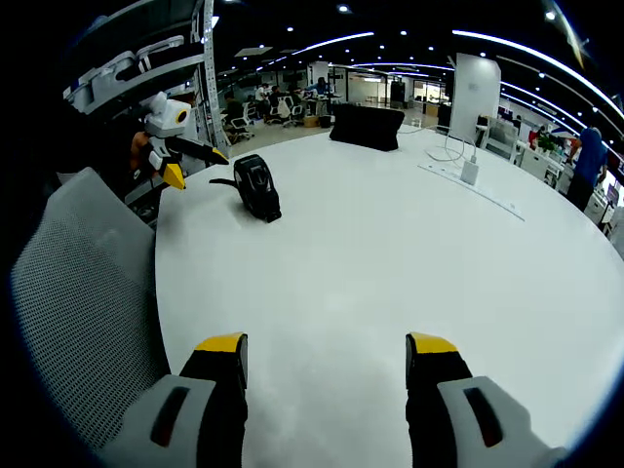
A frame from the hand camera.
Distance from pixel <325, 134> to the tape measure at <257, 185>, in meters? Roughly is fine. Around 0.58 meters
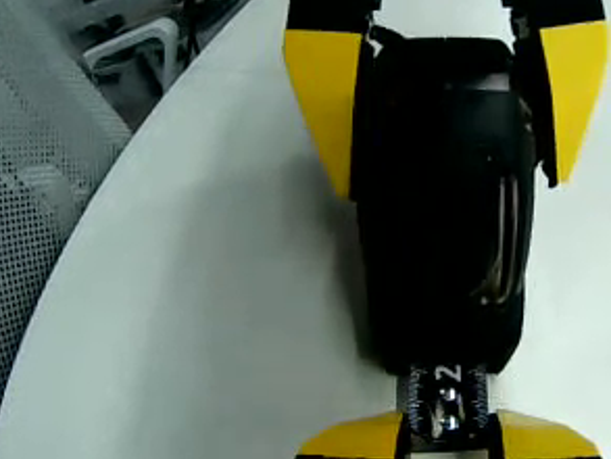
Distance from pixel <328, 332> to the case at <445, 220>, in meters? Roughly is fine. Around 0.07 meters
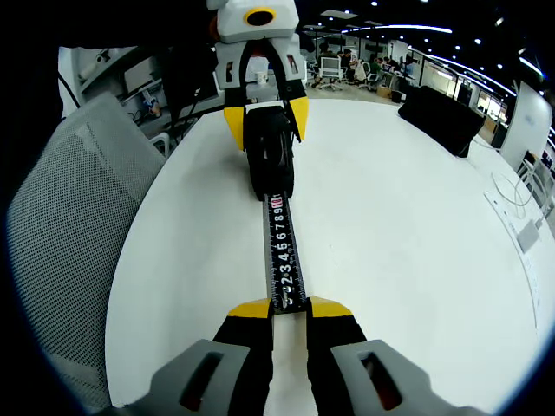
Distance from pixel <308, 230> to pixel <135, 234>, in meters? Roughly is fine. Around 0.21 meters
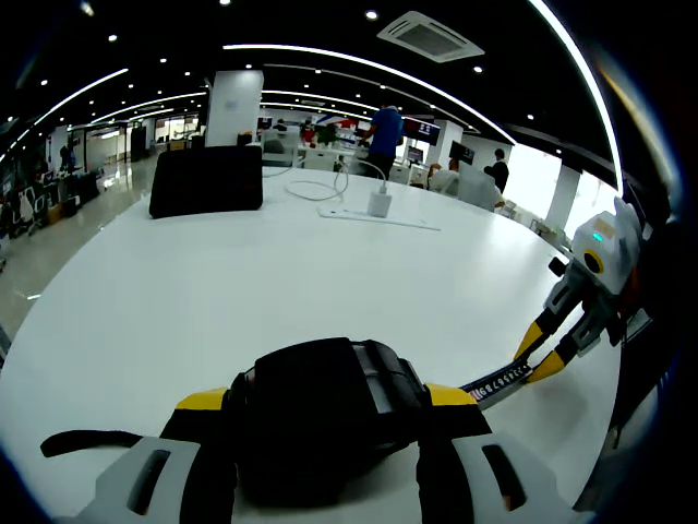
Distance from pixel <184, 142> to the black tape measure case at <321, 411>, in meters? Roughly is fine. Around 6.26 meters
